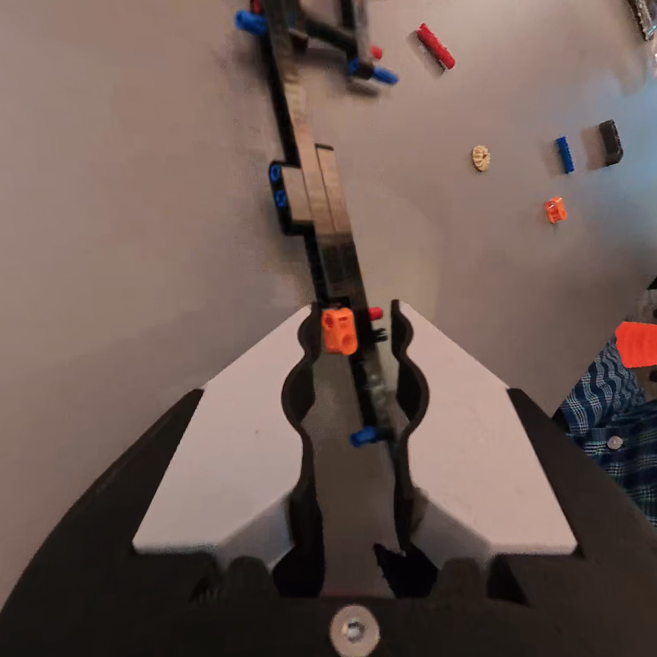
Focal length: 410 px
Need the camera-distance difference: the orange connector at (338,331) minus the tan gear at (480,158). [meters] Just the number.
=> -0.072
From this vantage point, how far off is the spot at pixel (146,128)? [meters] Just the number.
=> 0.127
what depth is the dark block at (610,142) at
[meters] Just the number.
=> 0.310
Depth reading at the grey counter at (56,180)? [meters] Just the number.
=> 0.114
